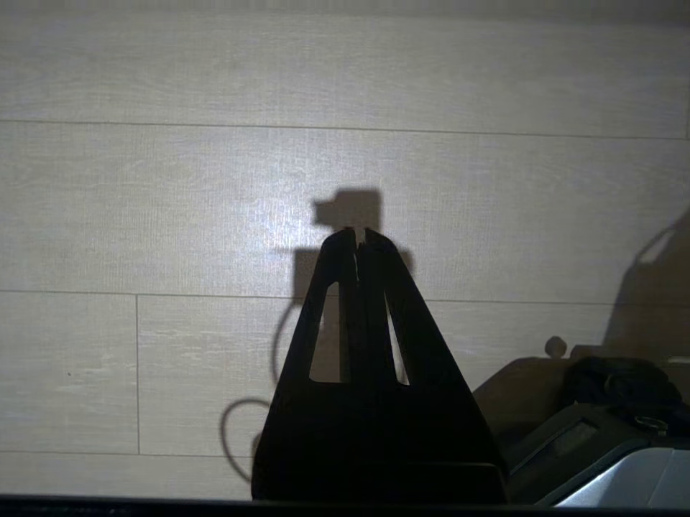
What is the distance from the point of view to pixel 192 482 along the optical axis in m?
0.559

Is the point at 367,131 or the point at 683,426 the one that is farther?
the point at 367,131

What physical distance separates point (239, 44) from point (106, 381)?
425 millimetres

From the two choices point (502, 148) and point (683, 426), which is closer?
point (683, 426)

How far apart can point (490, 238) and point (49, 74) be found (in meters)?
0.540

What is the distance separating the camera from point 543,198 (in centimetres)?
56.0

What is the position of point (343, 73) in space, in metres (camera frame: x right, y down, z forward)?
(-0.003, -0.210, 0.531)

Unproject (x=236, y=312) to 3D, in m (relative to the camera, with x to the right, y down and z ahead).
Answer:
(-0.129, 0.064, 0.545)

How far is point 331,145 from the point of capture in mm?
537

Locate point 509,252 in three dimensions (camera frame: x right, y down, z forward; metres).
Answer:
(0.192, -0.008, 0.562)

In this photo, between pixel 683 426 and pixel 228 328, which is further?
pixel 228 328

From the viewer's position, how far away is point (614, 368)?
0.526 meters

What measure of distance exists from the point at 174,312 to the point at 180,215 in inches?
4.51

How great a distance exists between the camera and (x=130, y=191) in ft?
1.721

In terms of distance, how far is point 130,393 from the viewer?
543 millimetres

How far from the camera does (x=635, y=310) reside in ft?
1.906

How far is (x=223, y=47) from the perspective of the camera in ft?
1.701

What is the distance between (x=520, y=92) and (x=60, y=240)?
0.560 meters

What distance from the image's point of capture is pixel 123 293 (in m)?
0.533

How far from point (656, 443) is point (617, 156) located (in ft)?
1.162

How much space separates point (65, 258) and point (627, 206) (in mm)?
663
